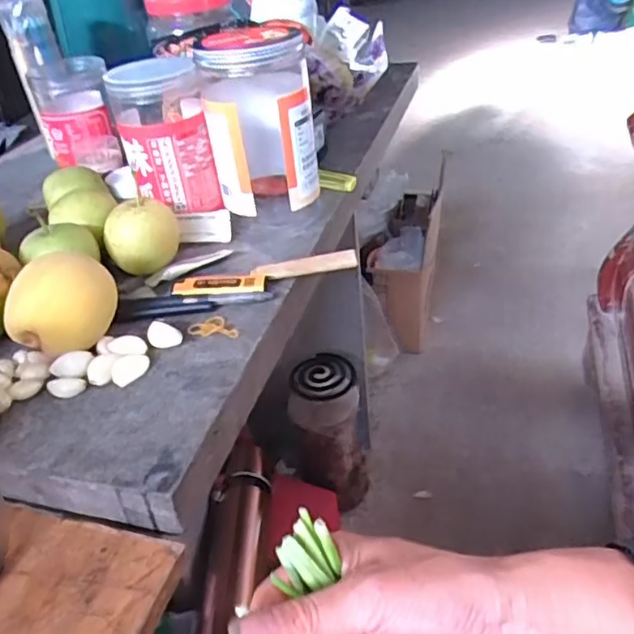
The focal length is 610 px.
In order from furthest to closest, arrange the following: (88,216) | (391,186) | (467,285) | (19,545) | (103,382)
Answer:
(467,285)
(391,186)
(88,216)
(103,382)
(19,545)

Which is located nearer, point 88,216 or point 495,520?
point 88,216

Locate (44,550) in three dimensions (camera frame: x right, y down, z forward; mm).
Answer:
(-160, 137, 360)

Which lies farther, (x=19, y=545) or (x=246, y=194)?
(x=246, y=194)

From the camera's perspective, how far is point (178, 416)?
1.340 ft

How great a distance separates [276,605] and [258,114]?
48.6cm

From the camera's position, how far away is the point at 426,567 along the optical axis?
0.270m

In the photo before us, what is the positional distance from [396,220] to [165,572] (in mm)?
1113

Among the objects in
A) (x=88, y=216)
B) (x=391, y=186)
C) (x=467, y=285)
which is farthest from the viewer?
(x=467, y=285)

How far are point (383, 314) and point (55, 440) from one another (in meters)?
0.920

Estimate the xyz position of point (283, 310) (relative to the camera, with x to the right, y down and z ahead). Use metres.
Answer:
(-0.028, -0.006, 0.509)

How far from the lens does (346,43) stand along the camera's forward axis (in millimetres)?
866

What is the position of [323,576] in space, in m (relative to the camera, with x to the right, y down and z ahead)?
(0.003, 0.115, 0.273)

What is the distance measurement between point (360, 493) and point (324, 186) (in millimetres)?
565

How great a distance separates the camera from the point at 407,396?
1264 mm

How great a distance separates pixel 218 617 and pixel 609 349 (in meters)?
0.793

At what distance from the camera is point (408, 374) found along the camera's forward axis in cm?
131.7

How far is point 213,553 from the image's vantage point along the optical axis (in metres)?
0.824

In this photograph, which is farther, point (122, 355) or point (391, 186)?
point (391, 186)

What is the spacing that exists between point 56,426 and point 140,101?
29.8 cm

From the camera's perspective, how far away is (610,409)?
0.946 m

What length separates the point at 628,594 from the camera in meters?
0.276

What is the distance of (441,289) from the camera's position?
1626mm
